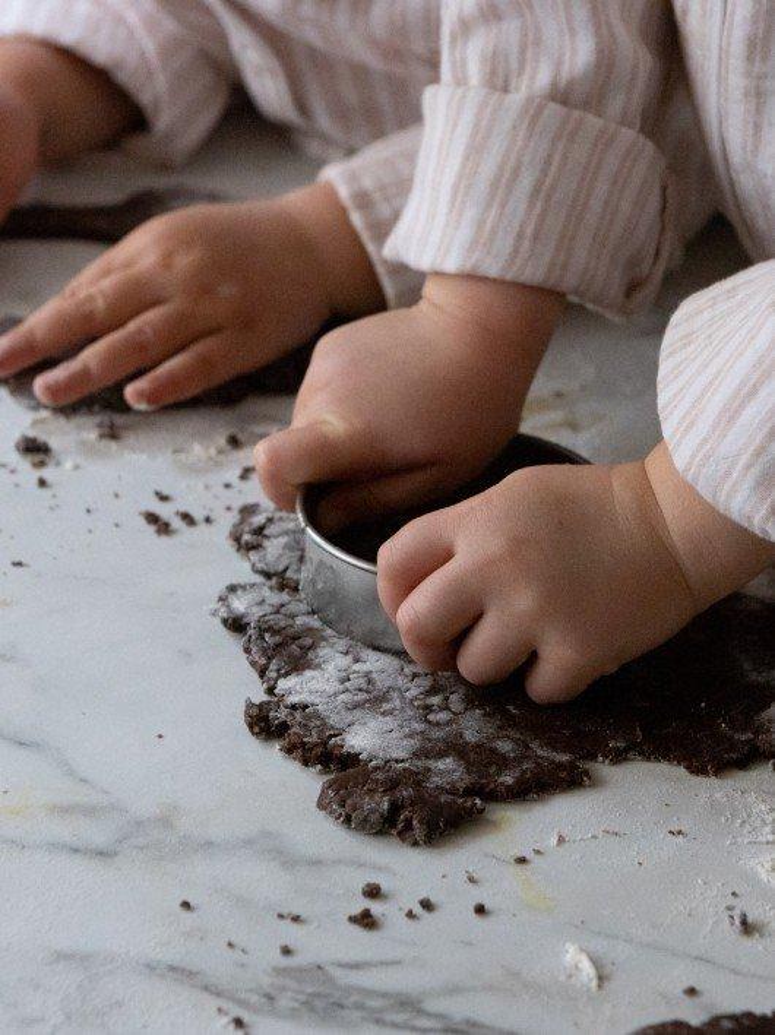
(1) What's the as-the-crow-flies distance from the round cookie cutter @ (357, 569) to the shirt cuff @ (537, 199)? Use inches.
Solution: 5.1 in.
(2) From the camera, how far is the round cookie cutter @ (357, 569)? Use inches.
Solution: 20.4 in.
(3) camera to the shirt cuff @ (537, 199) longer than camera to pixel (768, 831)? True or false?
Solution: True.
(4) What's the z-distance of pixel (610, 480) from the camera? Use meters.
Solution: 0.519 m.
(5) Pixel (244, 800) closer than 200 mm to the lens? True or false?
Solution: False.
